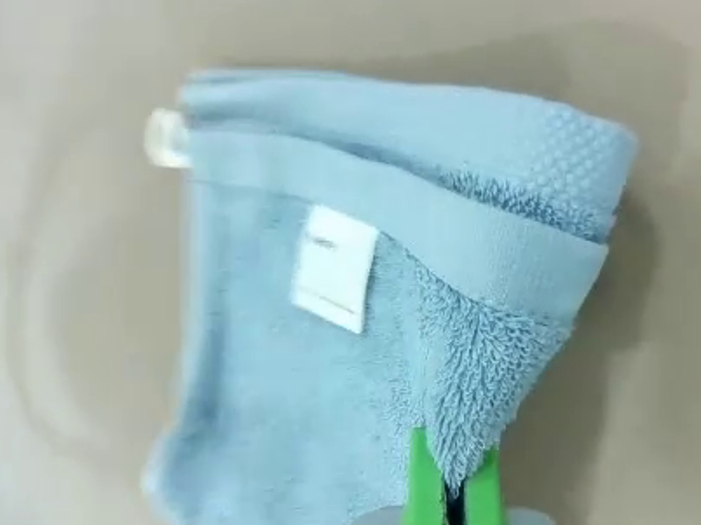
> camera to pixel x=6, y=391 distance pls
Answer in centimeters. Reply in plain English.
The depth is 40.7 cm.
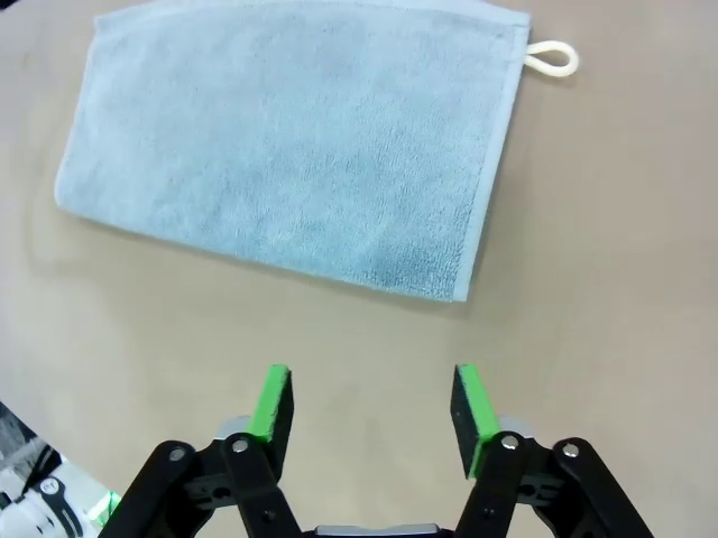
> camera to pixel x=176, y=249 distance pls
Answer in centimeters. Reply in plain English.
The depth is 27.7 cm.
